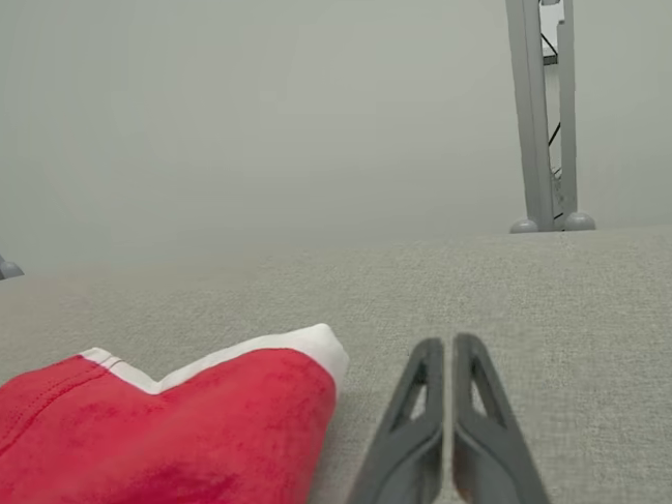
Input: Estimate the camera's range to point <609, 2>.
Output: Looks like 515 millimeters.
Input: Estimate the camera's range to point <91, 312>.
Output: Looks like 446 millimeters.
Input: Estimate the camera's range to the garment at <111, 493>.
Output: Looks like 176 millimeters.
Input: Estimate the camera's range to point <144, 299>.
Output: Looks like 440 millimeters.
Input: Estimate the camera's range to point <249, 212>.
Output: Looks like 824 millimeters.
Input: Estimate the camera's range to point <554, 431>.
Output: Looks like 196 millimeters.
